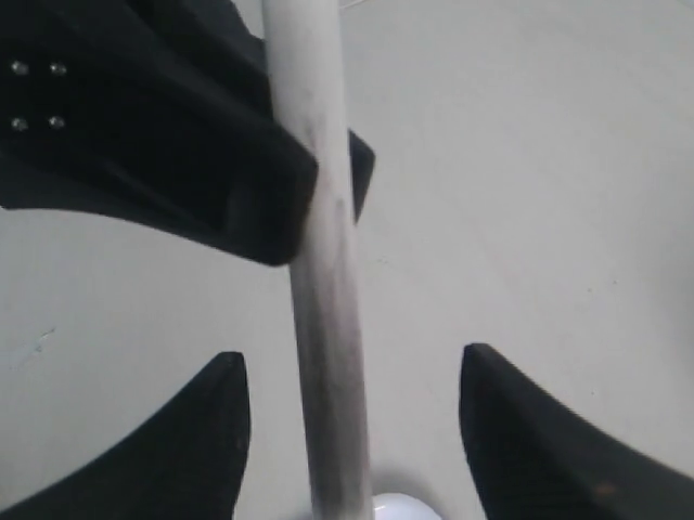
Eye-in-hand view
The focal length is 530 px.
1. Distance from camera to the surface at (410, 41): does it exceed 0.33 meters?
Yes
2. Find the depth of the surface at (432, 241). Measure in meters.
0.403 meters
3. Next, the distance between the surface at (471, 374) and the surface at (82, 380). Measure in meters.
0.374 meters
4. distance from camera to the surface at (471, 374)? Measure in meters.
0.108 meters
